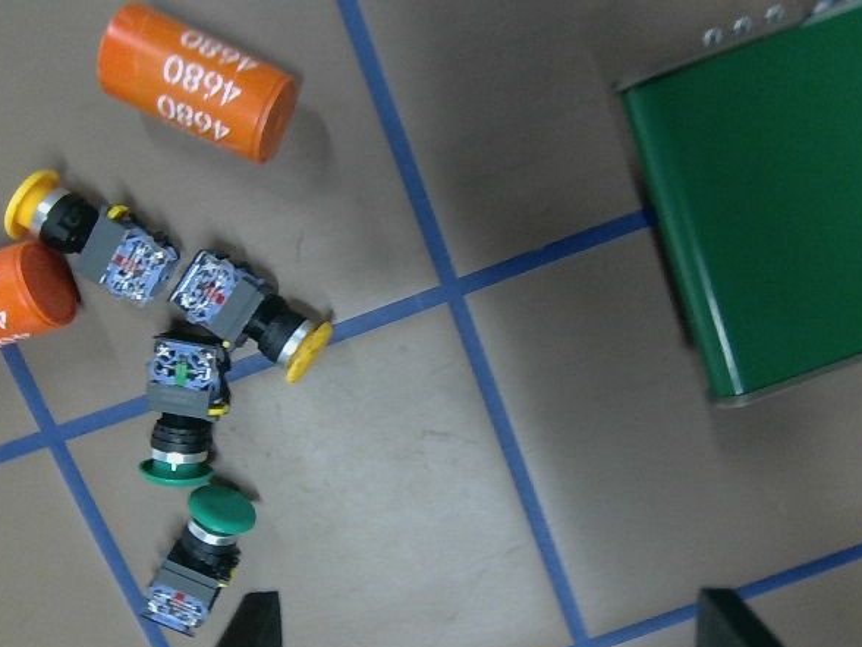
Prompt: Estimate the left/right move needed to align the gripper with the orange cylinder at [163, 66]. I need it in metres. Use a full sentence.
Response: The lateral shift required before the jaws line up with the orange cylinder at [163, 66] is 0.137 m to the left.

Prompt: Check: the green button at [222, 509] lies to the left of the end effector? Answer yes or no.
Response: yes

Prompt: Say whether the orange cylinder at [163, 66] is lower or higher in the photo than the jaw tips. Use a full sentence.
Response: In the photo, the orange cylinder at [163, 66] appears higher than the jaw tips.

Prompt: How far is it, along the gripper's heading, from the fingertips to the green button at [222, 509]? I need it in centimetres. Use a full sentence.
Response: Projected onto the approach axis, the distance from the fingertips to the green button at [222, 509] comes to 20.4 cm.

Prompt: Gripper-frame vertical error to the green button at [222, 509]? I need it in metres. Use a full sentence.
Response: For the arm to point straight at the green button at [222, 509], its up/down shift in the end effector's frame is 0.048 m down.

